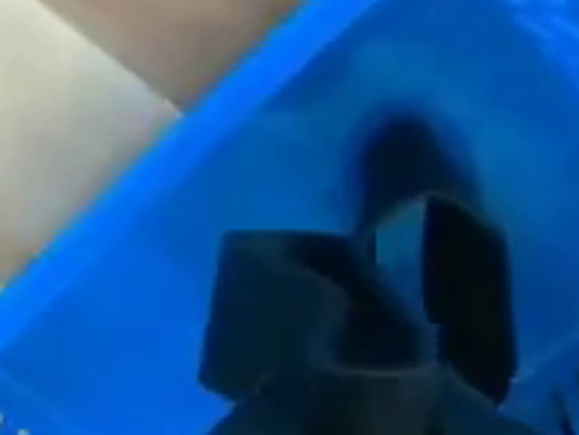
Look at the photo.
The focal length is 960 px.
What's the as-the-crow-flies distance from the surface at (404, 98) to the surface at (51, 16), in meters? 0.062
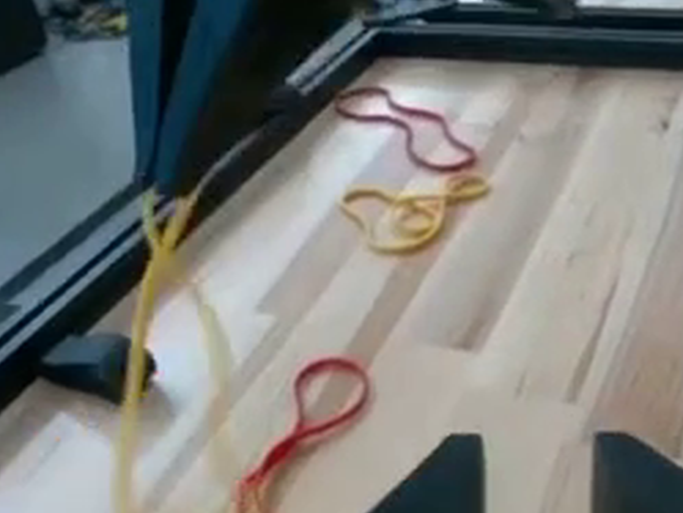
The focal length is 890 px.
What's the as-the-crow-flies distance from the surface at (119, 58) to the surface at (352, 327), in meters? 3.387
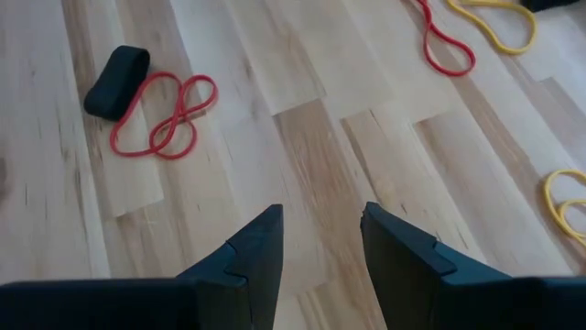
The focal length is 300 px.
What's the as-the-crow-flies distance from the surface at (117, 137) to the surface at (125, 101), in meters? 0.027
